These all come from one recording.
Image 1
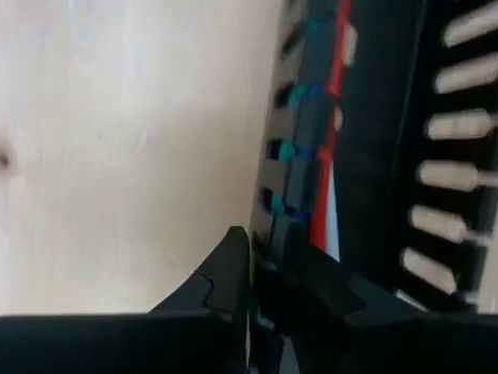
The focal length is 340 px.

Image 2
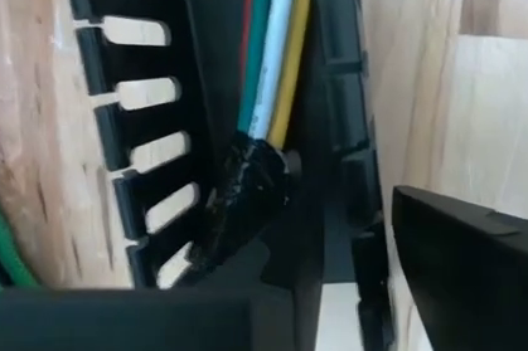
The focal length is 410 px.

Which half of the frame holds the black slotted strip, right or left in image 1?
Right.
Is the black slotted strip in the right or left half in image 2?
Left.
